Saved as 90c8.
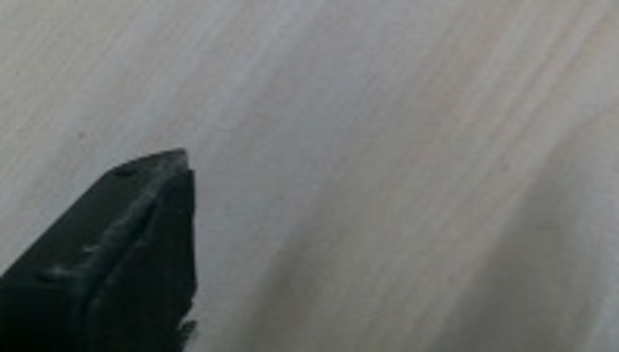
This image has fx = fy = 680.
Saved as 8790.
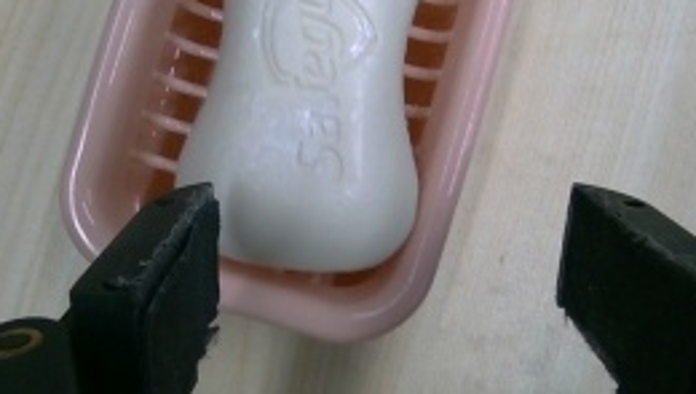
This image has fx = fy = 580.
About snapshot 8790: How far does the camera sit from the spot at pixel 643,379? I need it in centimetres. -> It's roughly 7.9 centimeters from the lens.
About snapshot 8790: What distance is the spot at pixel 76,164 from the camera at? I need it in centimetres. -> That's 12.6 centimeters.
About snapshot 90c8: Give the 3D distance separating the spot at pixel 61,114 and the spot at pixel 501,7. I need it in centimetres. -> About 9.3 centimeters, straight-line.
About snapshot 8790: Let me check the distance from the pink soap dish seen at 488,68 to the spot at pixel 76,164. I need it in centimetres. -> Somewhere around 9.3 centimeters.
